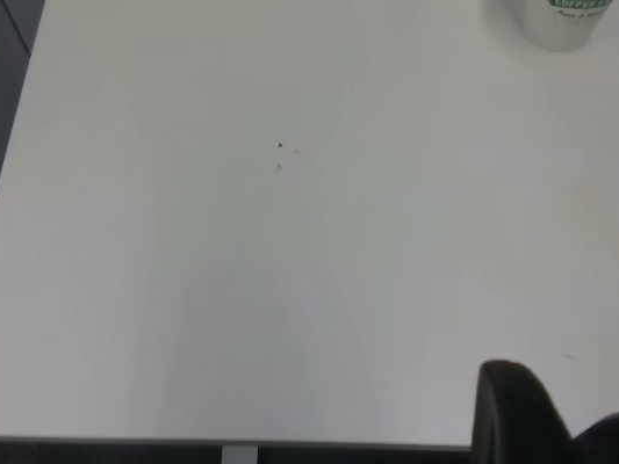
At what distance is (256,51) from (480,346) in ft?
1.015

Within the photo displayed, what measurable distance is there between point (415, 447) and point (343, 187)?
199 millimetres

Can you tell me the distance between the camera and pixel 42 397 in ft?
1.538

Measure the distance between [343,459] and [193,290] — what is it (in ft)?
2.976

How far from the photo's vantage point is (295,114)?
1.893ft

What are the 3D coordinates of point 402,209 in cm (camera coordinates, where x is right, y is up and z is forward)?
(7.0, 1.7, 53.4)

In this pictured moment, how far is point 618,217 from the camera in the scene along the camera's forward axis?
528mm

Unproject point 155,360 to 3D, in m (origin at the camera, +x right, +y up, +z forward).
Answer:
(-0.104, -0.087, 0.480)

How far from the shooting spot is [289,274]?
0.509 m

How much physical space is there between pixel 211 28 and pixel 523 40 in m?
0.265

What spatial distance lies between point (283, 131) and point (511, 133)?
0.589 ft

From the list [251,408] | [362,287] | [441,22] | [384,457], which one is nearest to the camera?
[251,408]

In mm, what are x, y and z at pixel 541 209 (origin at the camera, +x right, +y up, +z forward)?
(173, 17, 532)

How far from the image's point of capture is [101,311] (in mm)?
497

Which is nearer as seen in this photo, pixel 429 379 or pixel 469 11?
pixel 429 379

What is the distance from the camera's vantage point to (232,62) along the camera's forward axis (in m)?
0.604

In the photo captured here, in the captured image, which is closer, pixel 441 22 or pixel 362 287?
pixel 362 287

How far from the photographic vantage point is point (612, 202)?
53.5 centimetres

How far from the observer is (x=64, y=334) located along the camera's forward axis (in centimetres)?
48.9

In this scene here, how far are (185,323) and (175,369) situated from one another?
33 millimetres

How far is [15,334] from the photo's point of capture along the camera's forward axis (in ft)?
1.606

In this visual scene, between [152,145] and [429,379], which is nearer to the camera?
[429,379]

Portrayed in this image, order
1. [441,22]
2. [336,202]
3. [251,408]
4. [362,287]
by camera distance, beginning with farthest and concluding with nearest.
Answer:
[441,22] > [336,202] > [362,287] > [251,408]
